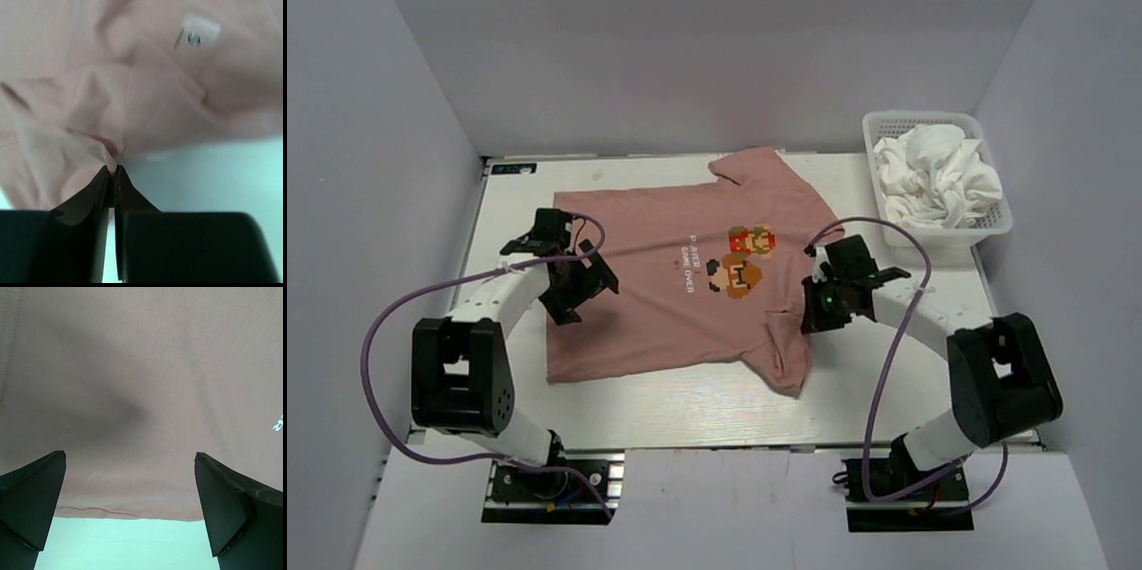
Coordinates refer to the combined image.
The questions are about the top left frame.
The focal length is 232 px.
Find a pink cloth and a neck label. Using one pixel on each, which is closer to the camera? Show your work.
Pink cloth: pixel (111, 154), depth ≈ 16.4 cm
Neck label: pixel (198, 29), depth ≈ 12.3 cm
Depths: 12.3 < 16.4
Closer: neck label
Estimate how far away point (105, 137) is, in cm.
16.1
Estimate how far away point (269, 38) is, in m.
0.115
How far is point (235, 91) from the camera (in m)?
0.131
